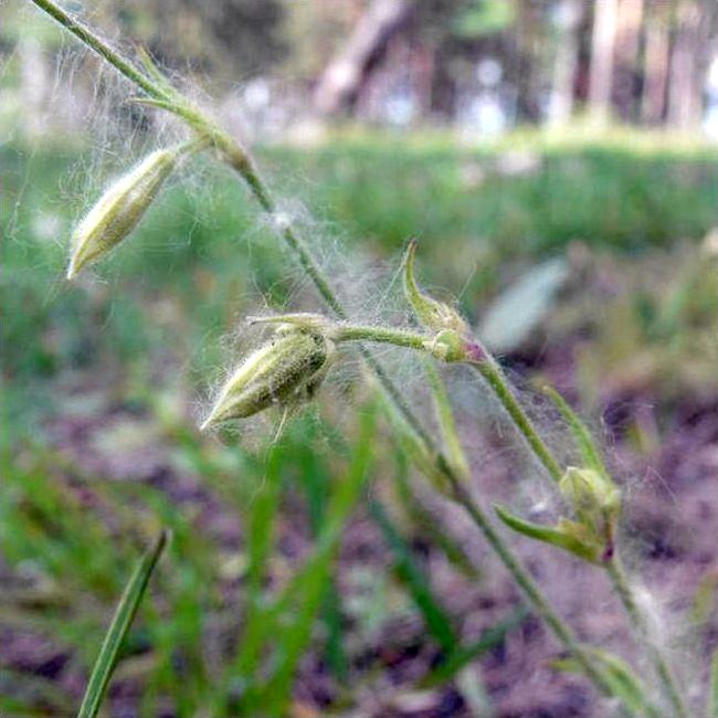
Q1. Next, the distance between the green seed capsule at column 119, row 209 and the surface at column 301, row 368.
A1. 2.0 cm.

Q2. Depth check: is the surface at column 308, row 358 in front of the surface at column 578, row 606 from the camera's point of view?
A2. Yes.

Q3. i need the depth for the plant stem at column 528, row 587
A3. 12.6 cm.

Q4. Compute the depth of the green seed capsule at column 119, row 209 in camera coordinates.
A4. 11.6 cm.

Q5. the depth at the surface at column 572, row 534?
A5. 11.8 cm.

